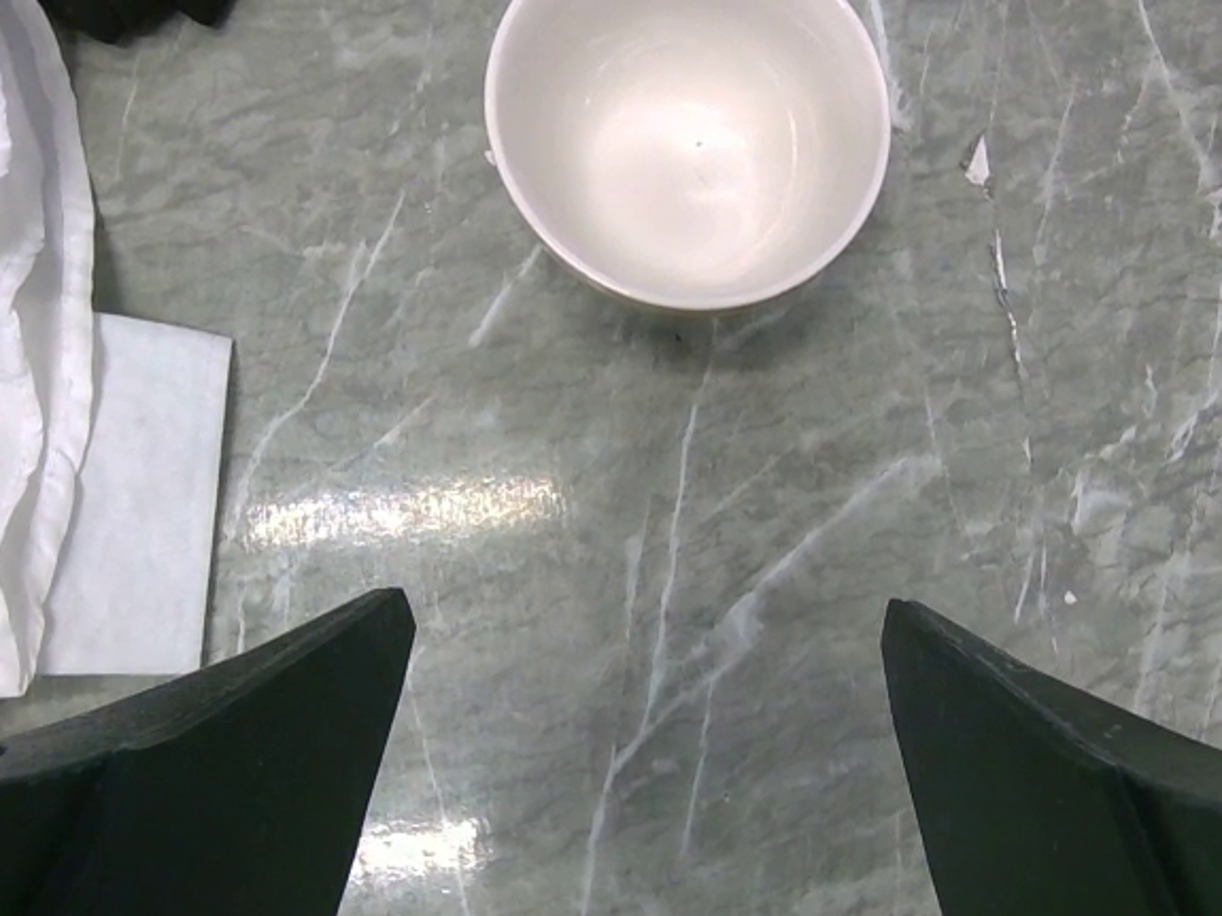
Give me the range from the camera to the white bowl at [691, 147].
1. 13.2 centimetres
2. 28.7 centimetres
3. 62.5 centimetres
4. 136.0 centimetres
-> 2
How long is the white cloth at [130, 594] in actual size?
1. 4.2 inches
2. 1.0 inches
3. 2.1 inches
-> 1
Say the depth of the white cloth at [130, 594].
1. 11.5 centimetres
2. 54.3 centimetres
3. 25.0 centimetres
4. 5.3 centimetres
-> 3
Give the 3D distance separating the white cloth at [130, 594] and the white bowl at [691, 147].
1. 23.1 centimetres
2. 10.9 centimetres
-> 1
